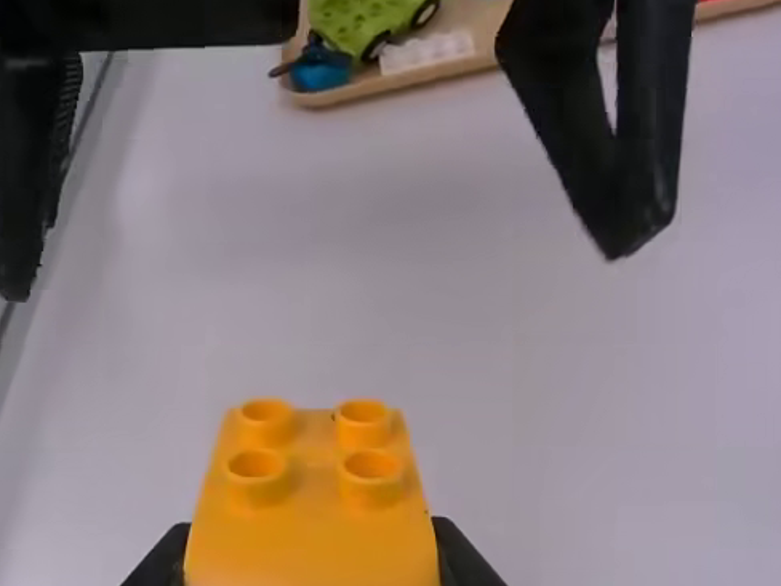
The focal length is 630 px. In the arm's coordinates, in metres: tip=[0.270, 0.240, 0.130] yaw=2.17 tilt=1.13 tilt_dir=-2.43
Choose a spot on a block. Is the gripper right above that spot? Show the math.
Block: at (311, 577)
Where the gripper would land: (313, 556)
Gap right in the picture ≈ 0.005 m
Gap up in the picture ≈ -0.009 m
Picture right, in the arm's axes = (cos(yaw), sin(yaw)) = (cos(2.17), sin(2.17)) = (-0.564, 0.826)
Picture up, in the arm's axes = (-sin(yaw), cos(yaw)) = (-0.826, -0.564)
Move = gap right * picture right + gap up * picture up = 0.005 * (-0.564, 0.826) + (-0.009) * (-0.826, -0.564) = (0.005, 0.009) m
Target = tip + move = (0.270, 0.240) + (0.005, 0.009) = (0.275, 0.249) m
Distance to move = sqrt(0.005^2 + 0.009^2) = 0.010 m
Lined up (within 0.02 m)? 0.010 < 0.02, so yes
